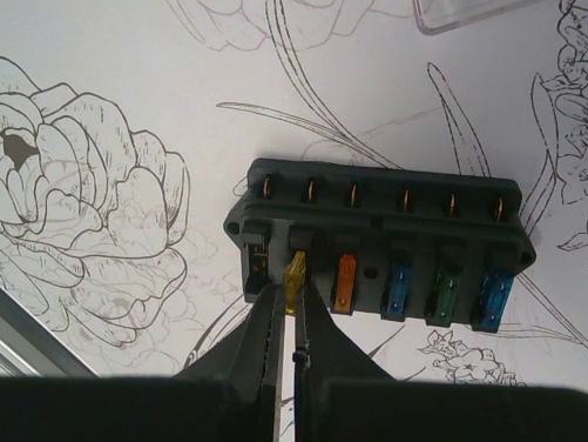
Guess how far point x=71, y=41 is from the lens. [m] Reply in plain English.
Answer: The estimated depth of point x=71, y=41 from the camera is 0.164 m.
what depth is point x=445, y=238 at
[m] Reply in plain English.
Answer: Point x=445, y=238 is at a depth of 0.143 m.
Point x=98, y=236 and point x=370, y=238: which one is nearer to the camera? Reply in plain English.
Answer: Comparing how far point x=98, y=236 and point x=370, y=238 are from the camera, the nearer is point x=370, y=238.
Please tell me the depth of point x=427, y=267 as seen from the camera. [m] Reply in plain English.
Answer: The estimated depth of point x=427, y=267 from the camera is 0.148 m.
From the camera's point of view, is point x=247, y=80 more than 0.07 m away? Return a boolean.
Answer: True
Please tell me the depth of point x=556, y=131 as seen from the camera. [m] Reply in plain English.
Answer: From the look of it, point x=556, y=131 is 0.149 m from the camera.
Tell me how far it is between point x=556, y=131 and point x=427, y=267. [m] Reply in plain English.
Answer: The real-world distance between point x=556, y=131 and point x=427, y=267 is approximately 0.061 m.
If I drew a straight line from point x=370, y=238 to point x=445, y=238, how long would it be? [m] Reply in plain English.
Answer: Point x=445, y=238 lies at a distance from point x=370, y=238 of about 0.023 m.
